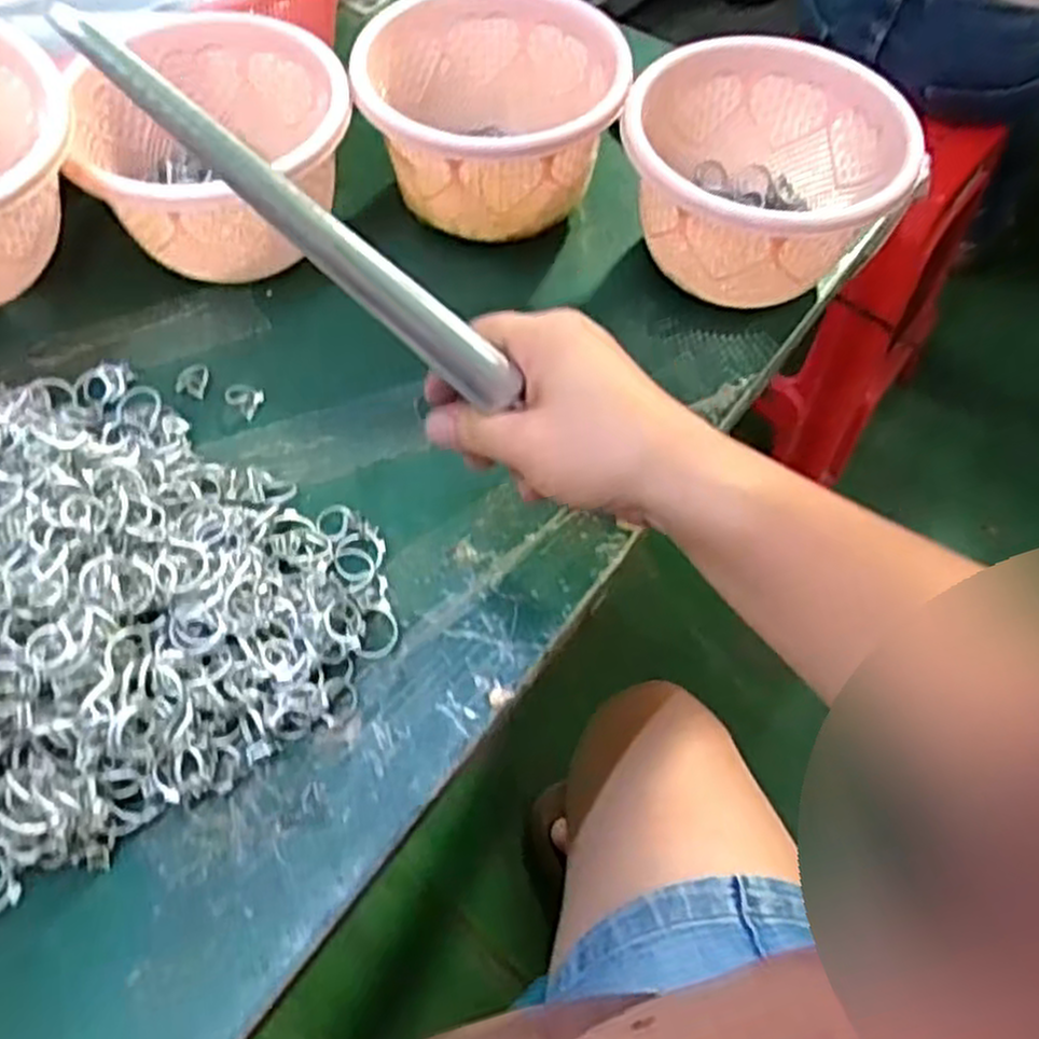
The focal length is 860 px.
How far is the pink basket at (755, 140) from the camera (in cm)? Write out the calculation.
Opposite edges: (626, 156), (929, 156)
Actual size ≈ 16.3 cm
Size in pixels = 929 - 626 = 303 px
Distance from the camera = focal length · actual size / size in pixels = 860 · 16.3 / 303 = 46.3 cm
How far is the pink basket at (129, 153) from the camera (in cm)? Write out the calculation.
Opposite edges: (68, 134), (347, 132)
Actual size ≈ 15.5 cm
Size in pixels = √((347 - 68)² + (134 - 132)²) = 279 px
Distance from the camera = focal length · actual size / size in pixels = 860 · 15.5 / 279 = 47.8 cm
